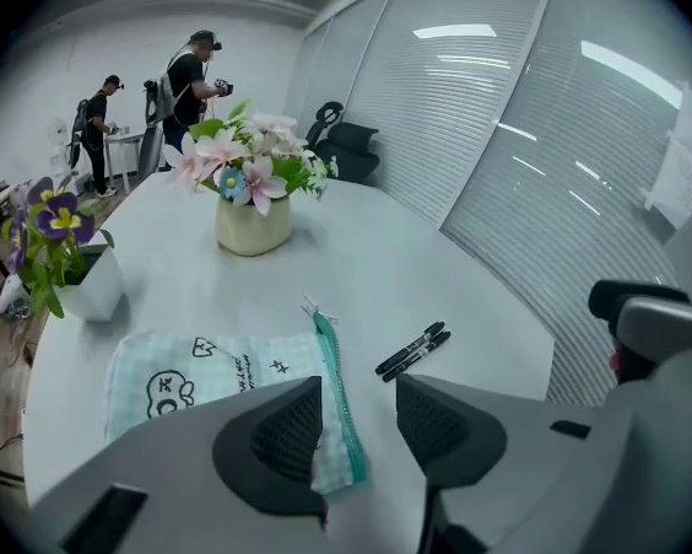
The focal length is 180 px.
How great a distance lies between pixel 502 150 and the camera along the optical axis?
1.436 feet

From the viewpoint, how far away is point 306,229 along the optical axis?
37.6 cm

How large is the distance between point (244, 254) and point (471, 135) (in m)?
0.820

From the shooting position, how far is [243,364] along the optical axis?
15.5cm

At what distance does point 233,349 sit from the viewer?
0.533ft

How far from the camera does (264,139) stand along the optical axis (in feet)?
0.651

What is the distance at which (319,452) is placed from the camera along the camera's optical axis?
0.114 m

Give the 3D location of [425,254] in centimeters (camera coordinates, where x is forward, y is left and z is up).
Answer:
(45.2, -20.3, 5.9)

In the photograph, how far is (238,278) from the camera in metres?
0.233

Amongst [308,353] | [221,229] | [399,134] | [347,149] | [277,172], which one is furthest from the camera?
[347,149]

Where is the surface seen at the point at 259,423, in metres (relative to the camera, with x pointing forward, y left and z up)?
(0.047, 0.029, -0.047)

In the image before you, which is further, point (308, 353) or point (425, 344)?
point (425, 344)

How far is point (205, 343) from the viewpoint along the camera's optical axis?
0.513 ft

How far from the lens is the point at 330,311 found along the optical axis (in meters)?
0.234

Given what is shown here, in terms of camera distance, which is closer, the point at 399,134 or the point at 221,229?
the point at 221,229

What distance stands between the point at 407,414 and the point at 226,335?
0.595 feet

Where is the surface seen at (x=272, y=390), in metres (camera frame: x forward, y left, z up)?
(0.073, 0.034, -0.051)

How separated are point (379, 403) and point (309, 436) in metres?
0.106

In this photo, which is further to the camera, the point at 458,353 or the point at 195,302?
the point at 458,353

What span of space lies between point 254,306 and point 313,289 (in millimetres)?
81

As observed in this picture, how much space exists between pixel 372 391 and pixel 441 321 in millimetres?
174

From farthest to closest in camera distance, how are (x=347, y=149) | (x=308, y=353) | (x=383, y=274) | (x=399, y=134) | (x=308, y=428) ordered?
(x=347, y=149), (x=399, y=134), (x=383, y=274), (x=308, y=353), (x=308, y=428)

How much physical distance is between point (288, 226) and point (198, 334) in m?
0.223
